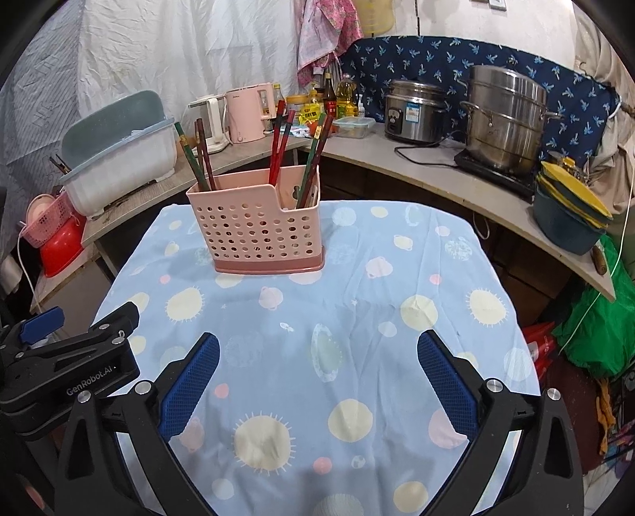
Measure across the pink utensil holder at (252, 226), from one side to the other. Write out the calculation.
True size ≈ 15.9 cm
Opposite edges: (251, 170), (261, 274)
Size in pixels = √((261 - 251)² + (274 - 170)²) = 104 px
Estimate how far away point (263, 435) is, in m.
0.20
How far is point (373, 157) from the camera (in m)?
0.70
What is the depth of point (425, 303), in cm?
30.5
